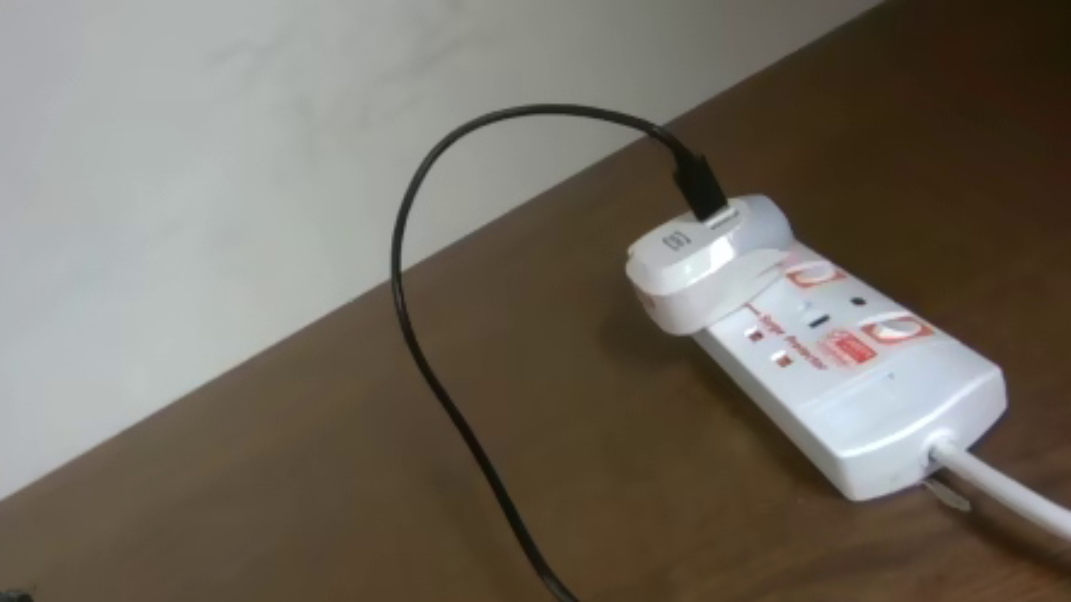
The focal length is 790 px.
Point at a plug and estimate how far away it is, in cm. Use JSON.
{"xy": [702, 267], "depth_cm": 35.0}
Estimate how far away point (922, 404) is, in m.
0.27
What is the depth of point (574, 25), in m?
0.57
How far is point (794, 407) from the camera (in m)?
0.30
